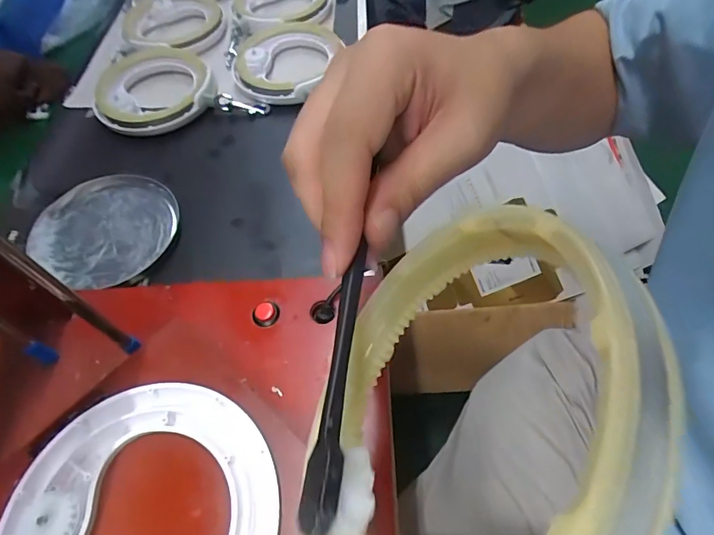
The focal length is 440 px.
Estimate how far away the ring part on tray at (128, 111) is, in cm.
49.5
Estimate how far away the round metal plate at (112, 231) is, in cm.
41.0
